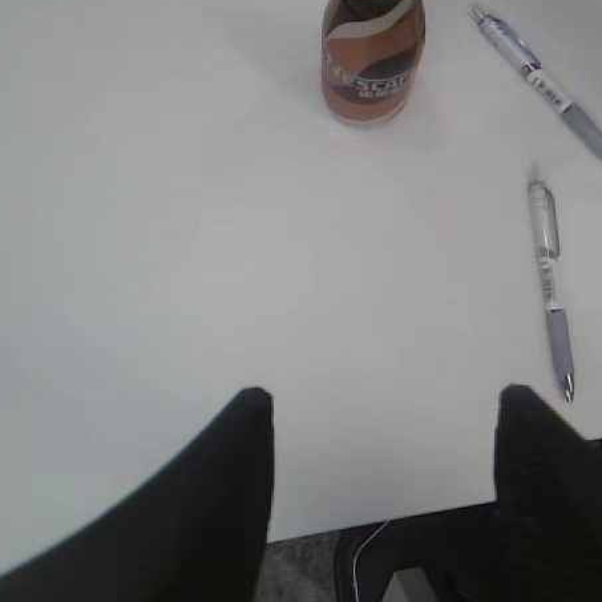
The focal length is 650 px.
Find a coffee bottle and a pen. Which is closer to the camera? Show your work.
Coffee bottle: pixel (374, 29), depth ≈ 32.6 cm
Pen: pixel (495, 29), depth ≈ 44.4 cm
Comparison: 32.6 < 44.4
Closer: coffee bottle
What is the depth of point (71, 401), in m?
0.371
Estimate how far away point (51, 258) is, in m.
0.389
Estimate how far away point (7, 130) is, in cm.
40.4
